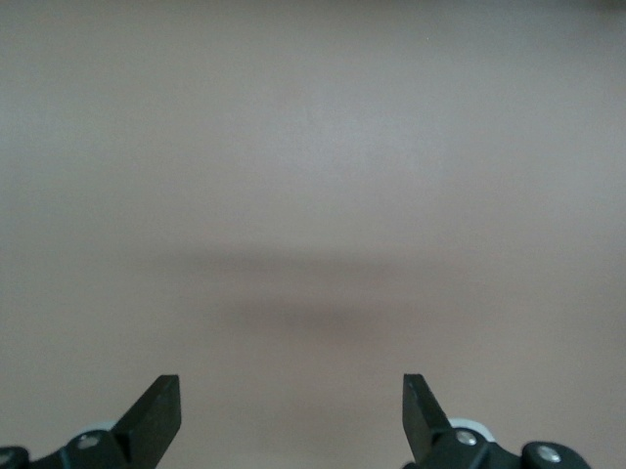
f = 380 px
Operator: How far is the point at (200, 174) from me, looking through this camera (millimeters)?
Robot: The depth is 540 millimetres.
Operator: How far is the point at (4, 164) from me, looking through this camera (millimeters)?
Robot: The depth is 540 millimetres.
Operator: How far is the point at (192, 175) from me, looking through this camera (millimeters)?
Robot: The depth is 540 millimetres.
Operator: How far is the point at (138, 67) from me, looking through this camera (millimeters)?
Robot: The depth is 523 millimetres.
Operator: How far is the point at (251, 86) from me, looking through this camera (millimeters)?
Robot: The depth is 524 millimetres.
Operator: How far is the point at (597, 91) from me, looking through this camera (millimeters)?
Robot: The depth is 521 millimetres.
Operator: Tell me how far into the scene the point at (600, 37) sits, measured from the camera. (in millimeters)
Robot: It's roughly 512 millimetres from the lens.
